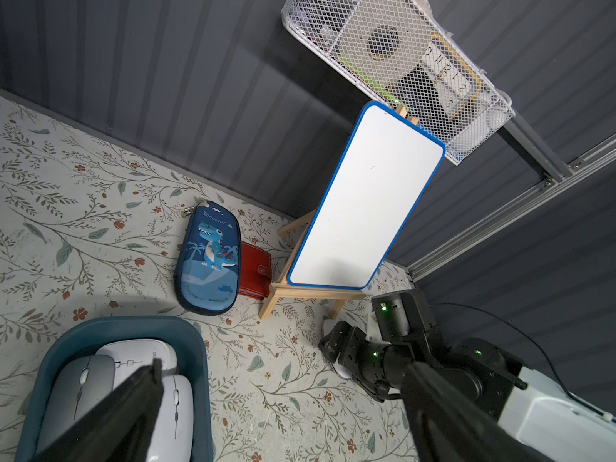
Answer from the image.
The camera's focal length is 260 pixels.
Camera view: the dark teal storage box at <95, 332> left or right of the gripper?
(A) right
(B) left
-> B
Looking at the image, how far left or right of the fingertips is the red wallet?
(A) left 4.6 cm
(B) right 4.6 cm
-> A
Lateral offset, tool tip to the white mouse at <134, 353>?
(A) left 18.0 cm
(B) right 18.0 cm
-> A
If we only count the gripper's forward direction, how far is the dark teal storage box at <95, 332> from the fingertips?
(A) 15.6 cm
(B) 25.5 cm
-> A
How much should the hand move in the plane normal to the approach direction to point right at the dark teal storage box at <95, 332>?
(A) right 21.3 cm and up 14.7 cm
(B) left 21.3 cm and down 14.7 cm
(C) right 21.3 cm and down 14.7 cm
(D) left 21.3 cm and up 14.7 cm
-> B
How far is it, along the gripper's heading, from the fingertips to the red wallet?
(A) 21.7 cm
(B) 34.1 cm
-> B
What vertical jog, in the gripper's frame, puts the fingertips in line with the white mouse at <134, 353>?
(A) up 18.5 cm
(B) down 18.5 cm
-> B
